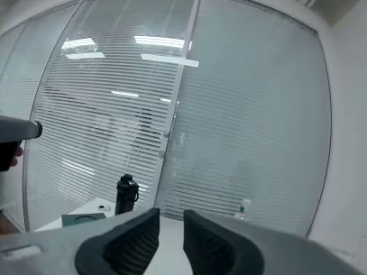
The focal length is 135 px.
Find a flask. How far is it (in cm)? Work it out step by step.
Location: (125, 193)
Endpoints: (116, 194), (138, 196)
Size in pixels = √((138 - 116)² + (196 - 194)²) = 22 px
Actual size ≈ 8.5 cm
Depth = focal length × actual size / size in pixels = 135 × 8.5 / 22 = 52.2 cm
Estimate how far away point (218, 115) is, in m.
0.68
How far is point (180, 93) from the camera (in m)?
0.71
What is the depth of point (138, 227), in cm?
7.6
